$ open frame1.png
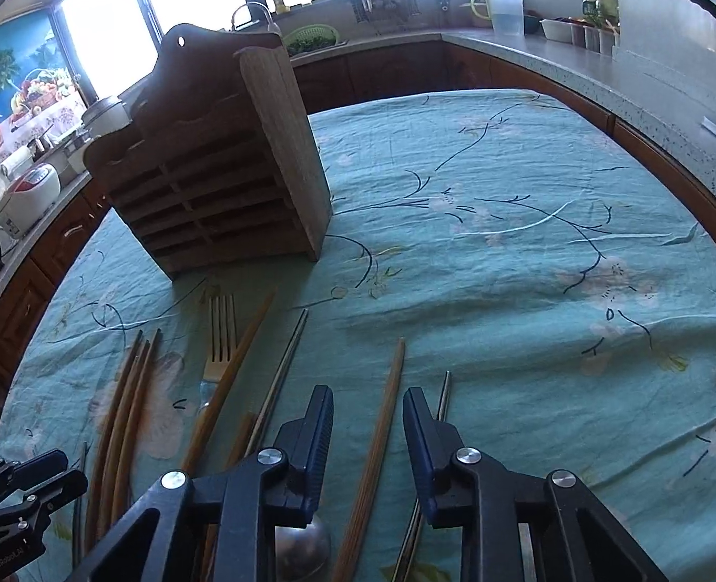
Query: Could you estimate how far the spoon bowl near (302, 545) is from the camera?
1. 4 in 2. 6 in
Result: 1
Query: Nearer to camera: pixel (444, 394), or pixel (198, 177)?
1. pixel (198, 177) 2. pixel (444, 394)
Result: 2
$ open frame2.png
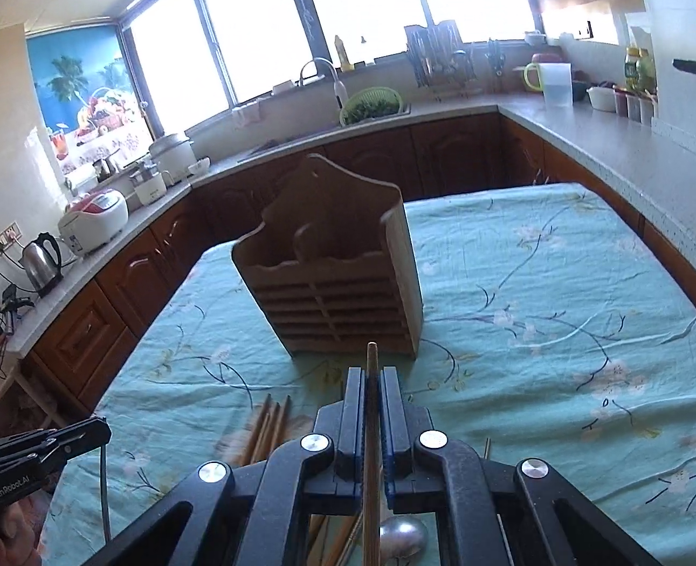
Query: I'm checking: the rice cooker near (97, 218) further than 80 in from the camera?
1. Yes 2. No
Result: 2
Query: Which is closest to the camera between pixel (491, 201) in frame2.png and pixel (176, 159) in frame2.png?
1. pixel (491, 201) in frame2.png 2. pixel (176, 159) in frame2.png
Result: 1
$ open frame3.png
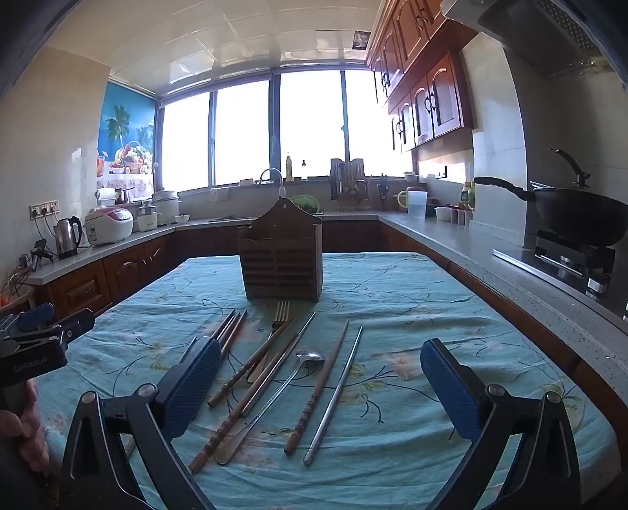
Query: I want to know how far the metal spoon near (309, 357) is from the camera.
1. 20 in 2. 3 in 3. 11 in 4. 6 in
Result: 3
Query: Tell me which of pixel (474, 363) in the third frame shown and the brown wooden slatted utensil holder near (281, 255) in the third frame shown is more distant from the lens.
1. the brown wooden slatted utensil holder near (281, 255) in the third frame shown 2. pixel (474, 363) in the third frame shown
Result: 1
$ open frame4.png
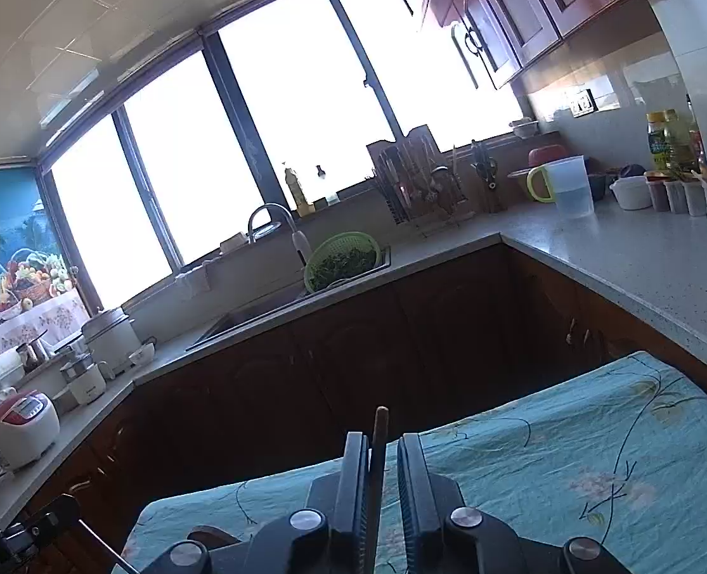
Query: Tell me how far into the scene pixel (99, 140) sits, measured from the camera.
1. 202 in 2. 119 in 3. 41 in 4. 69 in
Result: 4
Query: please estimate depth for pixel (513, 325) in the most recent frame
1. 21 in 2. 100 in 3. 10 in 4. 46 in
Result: 4
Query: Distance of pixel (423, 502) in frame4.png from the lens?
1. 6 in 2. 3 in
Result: 2
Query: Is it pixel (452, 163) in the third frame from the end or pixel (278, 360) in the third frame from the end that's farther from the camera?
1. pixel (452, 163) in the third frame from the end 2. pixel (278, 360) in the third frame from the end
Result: 1
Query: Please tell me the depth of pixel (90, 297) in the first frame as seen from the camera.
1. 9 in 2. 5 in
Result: 1
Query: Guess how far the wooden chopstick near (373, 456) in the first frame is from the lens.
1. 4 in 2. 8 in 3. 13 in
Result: 1
